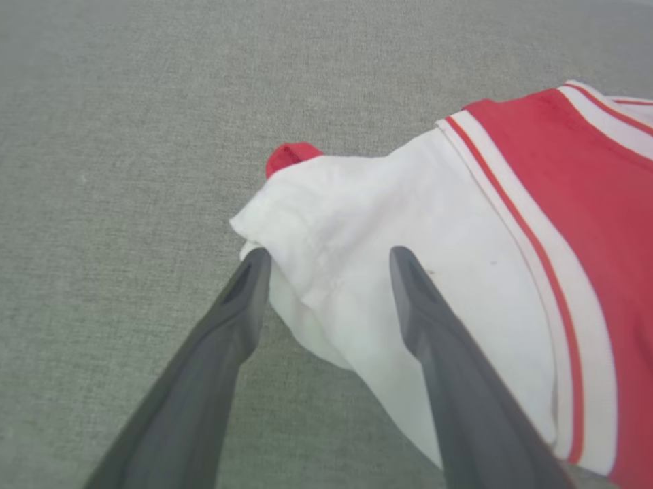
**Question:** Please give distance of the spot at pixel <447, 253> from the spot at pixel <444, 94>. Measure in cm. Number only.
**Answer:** 11.1

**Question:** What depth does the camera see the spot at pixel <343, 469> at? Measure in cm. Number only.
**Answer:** 12.1

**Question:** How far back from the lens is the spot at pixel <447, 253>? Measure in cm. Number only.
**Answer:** 13.0

